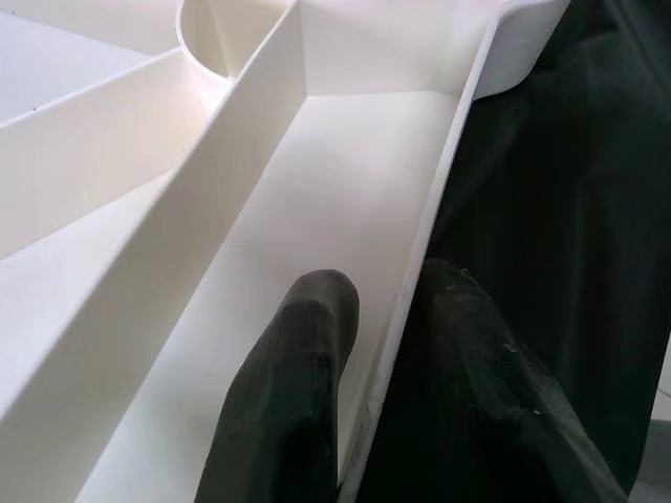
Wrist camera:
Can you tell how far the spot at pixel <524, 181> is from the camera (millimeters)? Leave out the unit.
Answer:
143
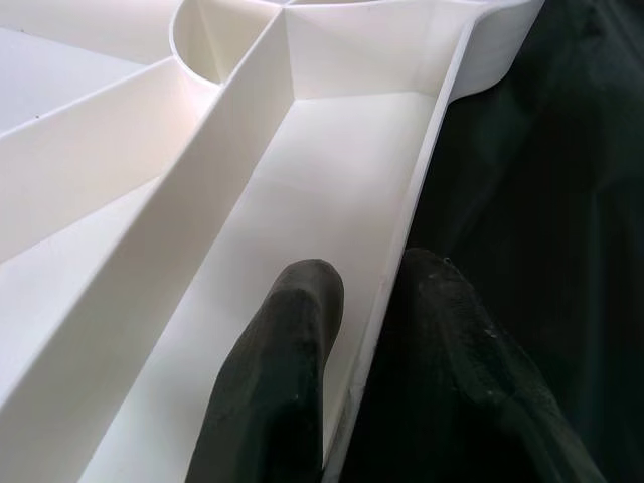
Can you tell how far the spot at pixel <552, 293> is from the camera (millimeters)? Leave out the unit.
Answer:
113
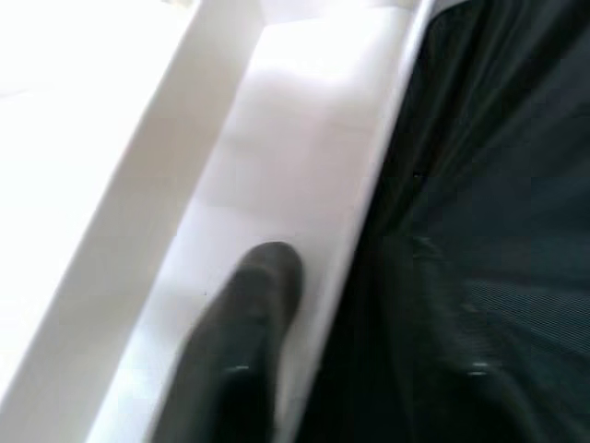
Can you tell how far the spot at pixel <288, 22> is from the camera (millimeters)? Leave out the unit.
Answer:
173
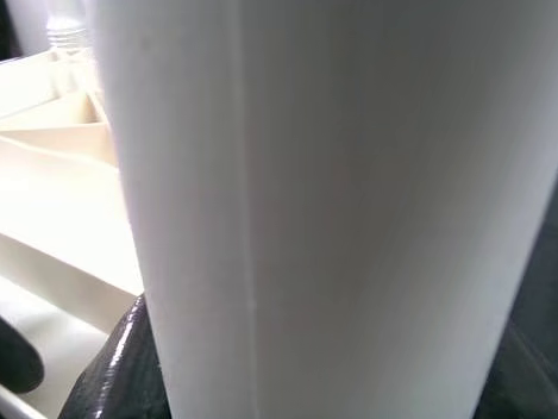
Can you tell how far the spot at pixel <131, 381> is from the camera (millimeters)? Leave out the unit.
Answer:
59
